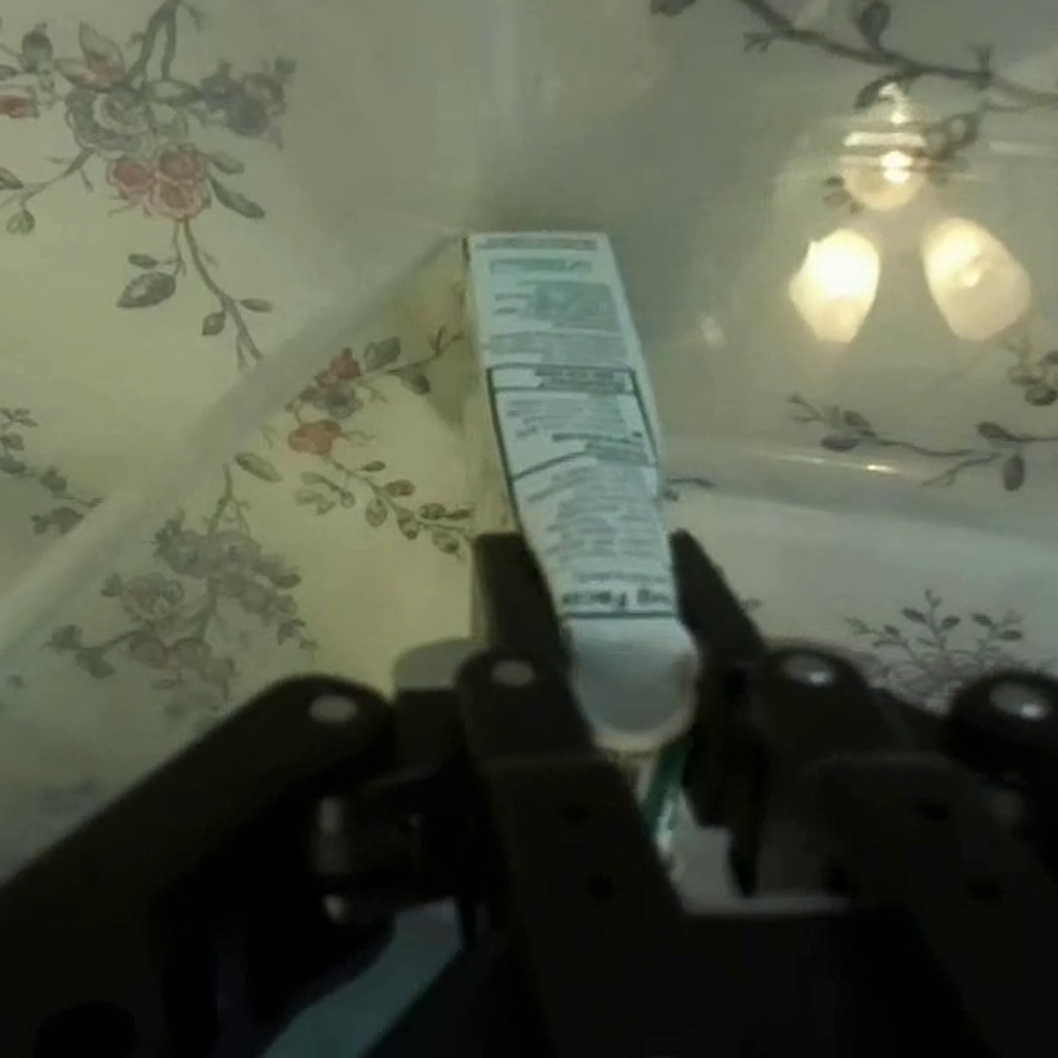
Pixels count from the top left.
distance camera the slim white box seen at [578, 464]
16.0 cm
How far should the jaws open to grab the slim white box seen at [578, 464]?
1.9 cm
